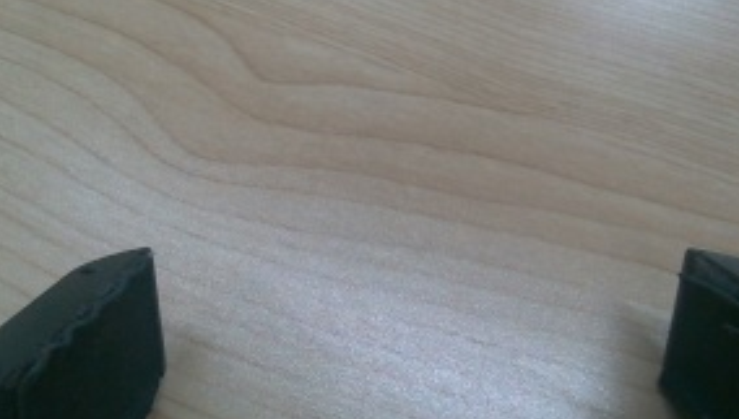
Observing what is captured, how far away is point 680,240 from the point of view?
0.363ft

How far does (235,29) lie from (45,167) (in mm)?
54

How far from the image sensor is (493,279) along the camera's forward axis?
106 mm

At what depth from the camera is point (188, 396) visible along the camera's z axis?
0.095m

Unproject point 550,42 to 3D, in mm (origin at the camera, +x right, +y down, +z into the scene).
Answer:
(43, -40, 138)

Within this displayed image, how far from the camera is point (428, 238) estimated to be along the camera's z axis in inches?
4.36

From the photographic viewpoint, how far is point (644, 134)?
0.407ft

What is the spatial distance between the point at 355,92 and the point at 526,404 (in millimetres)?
76

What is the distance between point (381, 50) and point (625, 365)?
3.42 inches

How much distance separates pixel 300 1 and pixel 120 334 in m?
0.102

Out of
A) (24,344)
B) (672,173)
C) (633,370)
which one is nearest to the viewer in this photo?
(24,344)

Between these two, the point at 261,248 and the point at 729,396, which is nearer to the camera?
the point at 729,396

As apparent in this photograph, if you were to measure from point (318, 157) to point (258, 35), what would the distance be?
0.040 metres

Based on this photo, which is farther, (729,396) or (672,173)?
(672,173)

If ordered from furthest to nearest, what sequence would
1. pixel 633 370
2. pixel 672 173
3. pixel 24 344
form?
1. pixel 672 173
2. pixel 633 370
3. pixel 24 344

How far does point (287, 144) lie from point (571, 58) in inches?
2.75

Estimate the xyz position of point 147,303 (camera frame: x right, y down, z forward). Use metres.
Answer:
(-0.032, 0.013, 0.080)

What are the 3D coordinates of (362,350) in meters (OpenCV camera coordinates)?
(-0.001, 0.025, 0.099)

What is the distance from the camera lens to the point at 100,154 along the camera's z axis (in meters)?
0.121

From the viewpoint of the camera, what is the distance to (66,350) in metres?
0.061

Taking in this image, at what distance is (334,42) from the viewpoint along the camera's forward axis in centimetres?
13.8

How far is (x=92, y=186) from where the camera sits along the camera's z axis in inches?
4.59

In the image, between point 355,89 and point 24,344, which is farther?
point 355,89
